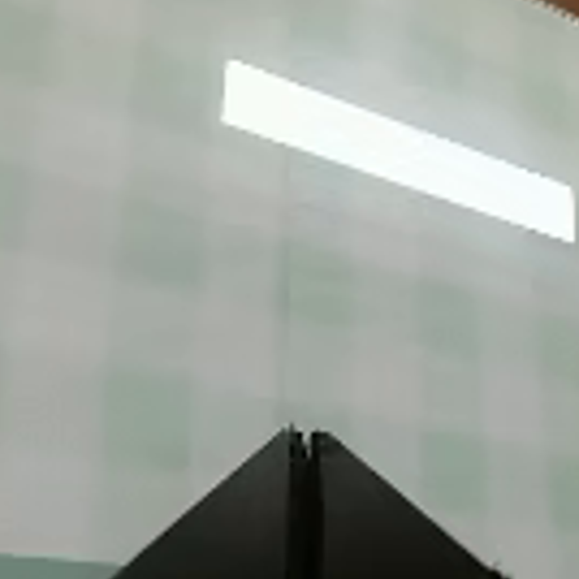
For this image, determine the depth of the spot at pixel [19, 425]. 389 mm
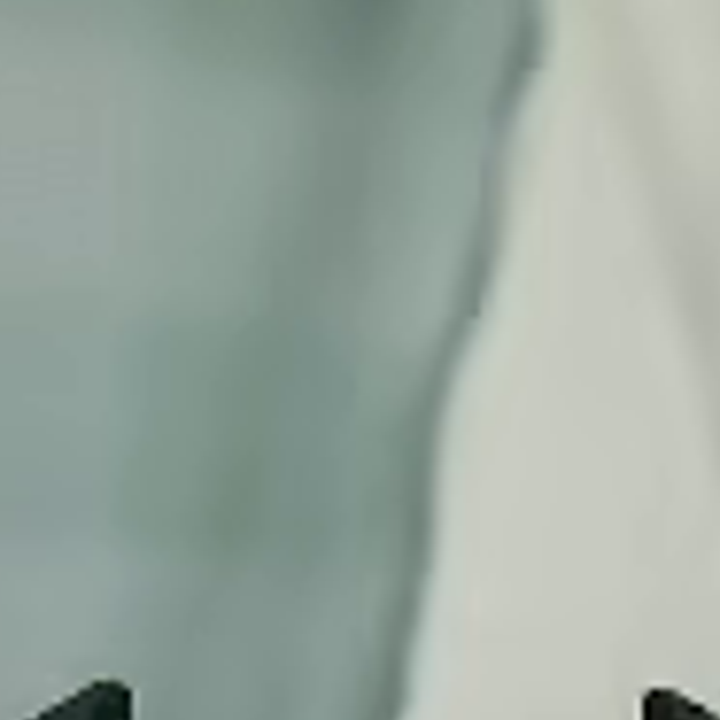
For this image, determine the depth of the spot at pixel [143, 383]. 275 mm
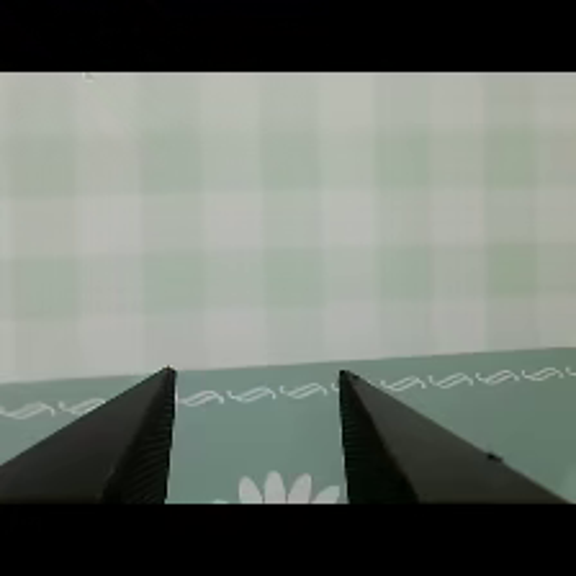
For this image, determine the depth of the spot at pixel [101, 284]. 386 mm
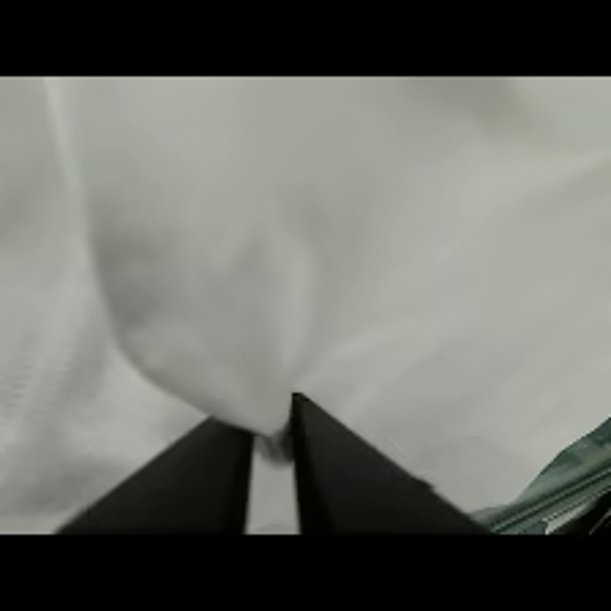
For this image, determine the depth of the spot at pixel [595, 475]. 581 mm
